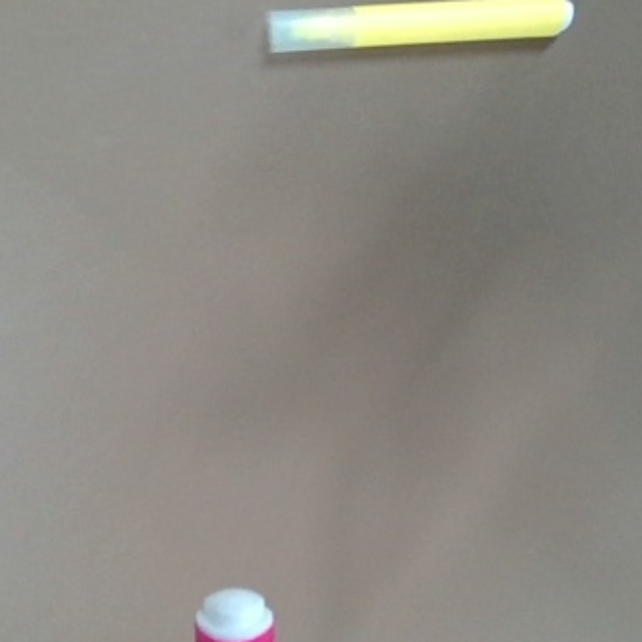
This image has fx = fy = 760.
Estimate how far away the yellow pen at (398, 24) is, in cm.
33.4
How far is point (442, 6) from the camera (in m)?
0.315
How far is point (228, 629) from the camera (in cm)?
14.0
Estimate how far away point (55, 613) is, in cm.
35.3
